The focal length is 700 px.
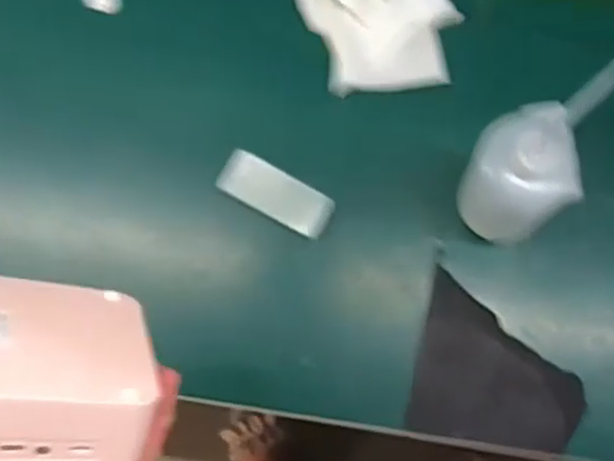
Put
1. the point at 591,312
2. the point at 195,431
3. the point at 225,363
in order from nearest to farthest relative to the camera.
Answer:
the point at 591,312
the point at 225,363
the point at 195,431

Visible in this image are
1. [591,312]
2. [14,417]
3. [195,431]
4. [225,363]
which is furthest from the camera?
[195,431]

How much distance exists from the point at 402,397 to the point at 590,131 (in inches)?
12.03

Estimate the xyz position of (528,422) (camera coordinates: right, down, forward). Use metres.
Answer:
(0.210, 0.184, 0.629)

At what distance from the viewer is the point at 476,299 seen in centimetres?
64.0

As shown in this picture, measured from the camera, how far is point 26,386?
364mm

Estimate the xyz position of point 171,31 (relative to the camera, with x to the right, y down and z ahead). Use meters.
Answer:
(-0.115, -0.178, 0.729)

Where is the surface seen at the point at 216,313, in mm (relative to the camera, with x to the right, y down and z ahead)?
(-82, 82, 704)

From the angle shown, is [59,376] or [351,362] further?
[351,362]

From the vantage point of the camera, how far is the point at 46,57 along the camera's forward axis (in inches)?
28.17

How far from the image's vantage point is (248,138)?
2.443ft

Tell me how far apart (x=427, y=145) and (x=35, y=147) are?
35.6cm

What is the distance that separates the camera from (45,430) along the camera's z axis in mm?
373

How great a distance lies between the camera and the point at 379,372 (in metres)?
0.66

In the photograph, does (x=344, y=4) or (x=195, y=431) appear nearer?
(x=344, y=4)

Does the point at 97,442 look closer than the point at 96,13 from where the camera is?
Yes

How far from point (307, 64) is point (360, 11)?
0.08m

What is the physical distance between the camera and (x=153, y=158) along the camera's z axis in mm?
729

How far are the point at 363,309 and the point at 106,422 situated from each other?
0.33 metres

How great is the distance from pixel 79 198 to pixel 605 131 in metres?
0.49

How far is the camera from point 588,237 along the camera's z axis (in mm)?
643

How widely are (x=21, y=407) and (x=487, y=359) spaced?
1.363 feet

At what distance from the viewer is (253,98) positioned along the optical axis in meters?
0.74
